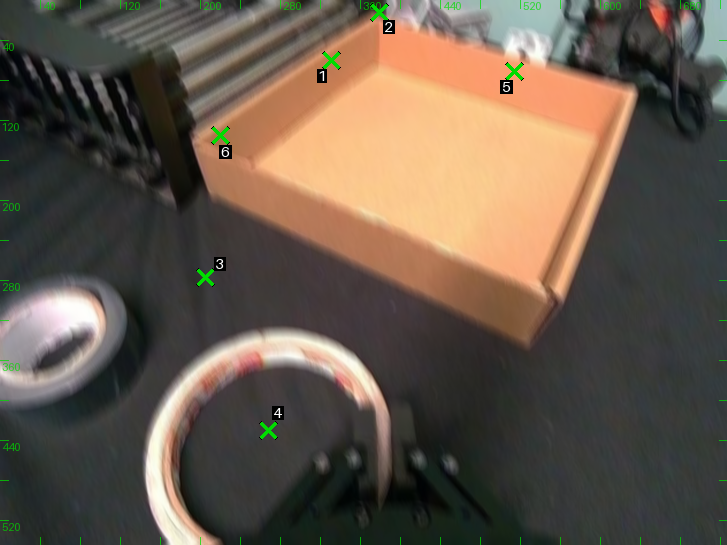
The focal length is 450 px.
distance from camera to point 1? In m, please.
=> 0.326 metres
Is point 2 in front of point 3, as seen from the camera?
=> no
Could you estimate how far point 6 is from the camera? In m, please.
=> 0.258 metres
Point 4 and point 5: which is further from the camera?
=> point 5
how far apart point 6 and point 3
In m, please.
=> 0.084 metres
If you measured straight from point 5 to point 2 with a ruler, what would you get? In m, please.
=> 0.123 metres
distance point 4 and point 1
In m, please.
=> 0.259 metres
